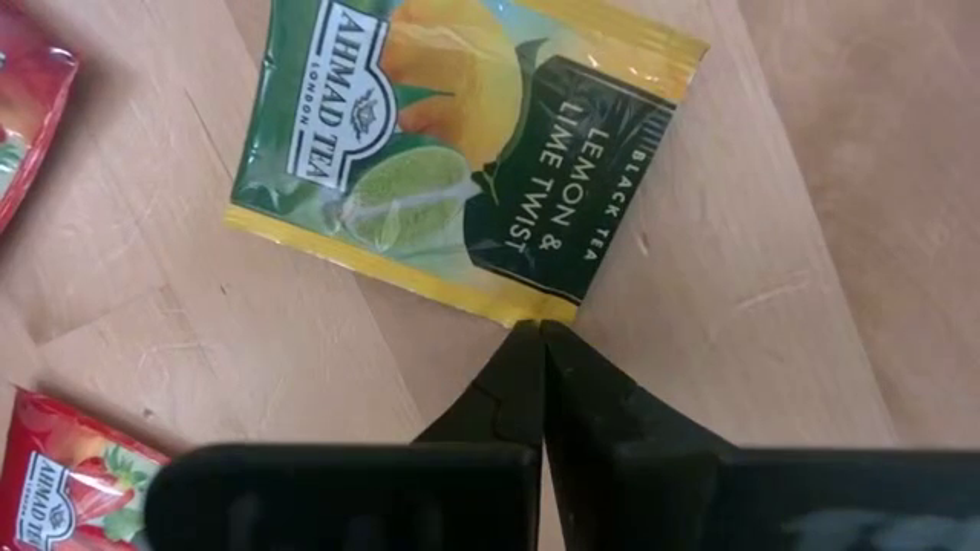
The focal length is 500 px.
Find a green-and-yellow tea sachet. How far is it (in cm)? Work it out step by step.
Position in the image: (461, 117)
Edge pixels: (265, 59), (632, 192)
Span in pixels = √((632 - 265)² + (192 - 59)²) = 390 px
Physical span ≈ 6.9 cm
Distance from the camera = focal length · physical span / span in pixels = 500 · 6.9 / 390 = 8.8 cm
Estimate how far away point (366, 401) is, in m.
0.112
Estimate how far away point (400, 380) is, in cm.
11.0
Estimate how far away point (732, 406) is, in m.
0.100
